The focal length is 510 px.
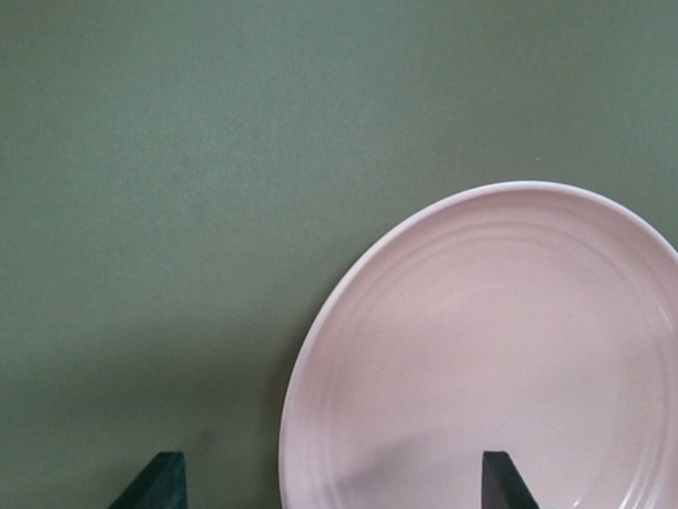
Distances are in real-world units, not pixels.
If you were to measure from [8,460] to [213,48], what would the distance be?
16.1cm

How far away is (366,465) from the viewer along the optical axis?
19.7 centimetres

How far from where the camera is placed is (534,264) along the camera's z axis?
0.699 feet

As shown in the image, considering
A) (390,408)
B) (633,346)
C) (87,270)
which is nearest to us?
(87,270)

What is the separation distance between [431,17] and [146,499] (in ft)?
0.655

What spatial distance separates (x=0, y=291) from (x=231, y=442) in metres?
0.095

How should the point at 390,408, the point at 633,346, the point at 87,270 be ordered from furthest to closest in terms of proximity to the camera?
the point at 633,346
the point at 390,408
the point at 87,270

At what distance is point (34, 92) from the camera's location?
0.580 ft

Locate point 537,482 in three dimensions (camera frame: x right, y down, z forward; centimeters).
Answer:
(8.8, 10.1, 21.3)

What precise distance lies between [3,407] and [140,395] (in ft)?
0.141

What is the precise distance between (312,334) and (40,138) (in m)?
0.114

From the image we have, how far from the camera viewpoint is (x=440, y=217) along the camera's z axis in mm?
193

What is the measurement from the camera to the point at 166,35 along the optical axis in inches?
7.35

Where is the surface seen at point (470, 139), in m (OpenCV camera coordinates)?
(0.056, -0.049, 0.213)

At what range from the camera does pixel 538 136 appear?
220mm

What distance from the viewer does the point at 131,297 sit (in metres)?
0.182

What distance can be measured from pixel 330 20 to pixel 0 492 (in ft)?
0.678

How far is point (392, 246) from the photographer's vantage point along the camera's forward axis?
0.617 feet

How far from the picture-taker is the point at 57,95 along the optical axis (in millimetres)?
178

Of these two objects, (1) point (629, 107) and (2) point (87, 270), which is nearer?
(2) point (87, 270)

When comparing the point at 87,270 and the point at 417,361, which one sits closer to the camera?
the point at 87,270

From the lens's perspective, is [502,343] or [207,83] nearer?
[207,83]

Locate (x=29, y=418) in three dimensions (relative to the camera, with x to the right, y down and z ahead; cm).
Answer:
(-10.6, 5.6, 17.4)
